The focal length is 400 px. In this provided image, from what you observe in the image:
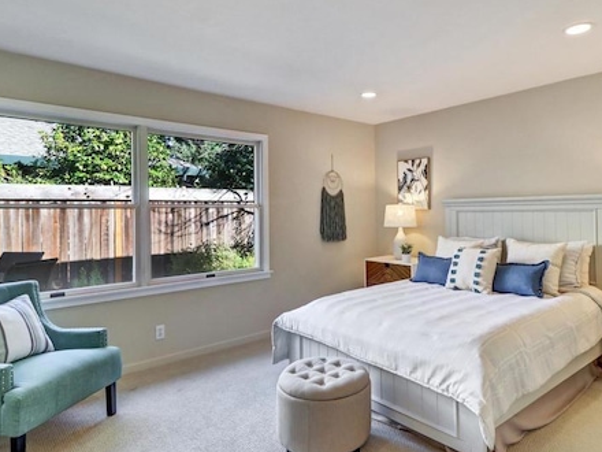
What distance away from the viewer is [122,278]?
3.81 meters

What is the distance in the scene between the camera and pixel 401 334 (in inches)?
92.9

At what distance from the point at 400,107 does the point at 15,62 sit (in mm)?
3465

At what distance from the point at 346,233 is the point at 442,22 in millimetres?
3068

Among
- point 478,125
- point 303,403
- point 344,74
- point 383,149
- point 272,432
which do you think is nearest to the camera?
point 303,403

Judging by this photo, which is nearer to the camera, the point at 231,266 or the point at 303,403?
the point at 303,403

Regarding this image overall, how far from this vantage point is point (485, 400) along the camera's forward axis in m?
1.85

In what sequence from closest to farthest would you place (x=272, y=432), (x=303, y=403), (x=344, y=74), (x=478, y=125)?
(x=303, y=403) → (x=272, y=432) → (x=344, y=74) → (x=478, y=125)

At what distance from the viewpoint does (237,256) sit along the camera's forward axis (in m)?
4.47

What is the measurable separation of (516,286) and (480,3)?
81.9 inches

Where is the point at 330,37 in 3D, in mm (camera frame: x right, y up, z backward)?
(212, 1290, -2725)

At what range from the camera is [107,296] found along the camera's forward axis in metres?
3.63

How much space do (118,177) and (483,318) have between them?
3.23 meters

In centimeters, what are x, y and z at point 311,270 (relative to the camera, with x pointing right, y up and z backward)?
(15, -53, -486)

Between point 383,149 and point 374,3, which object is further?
point 383,149

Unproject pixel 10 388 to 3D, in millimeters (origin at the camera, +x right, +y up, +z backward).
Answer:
(-1512, -855, -2360)

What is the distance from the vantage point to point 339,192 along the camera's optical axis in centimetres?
506

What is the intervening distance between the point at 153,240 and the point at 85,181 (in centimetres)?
74

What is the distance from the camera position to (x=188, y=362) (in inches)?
154

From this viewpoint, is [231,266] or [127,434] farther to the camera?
[231,266]

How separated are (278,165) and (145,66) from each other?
1629mm

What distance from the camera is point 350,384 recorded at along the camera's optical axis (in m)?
2.15

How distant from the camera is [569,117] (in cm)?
341
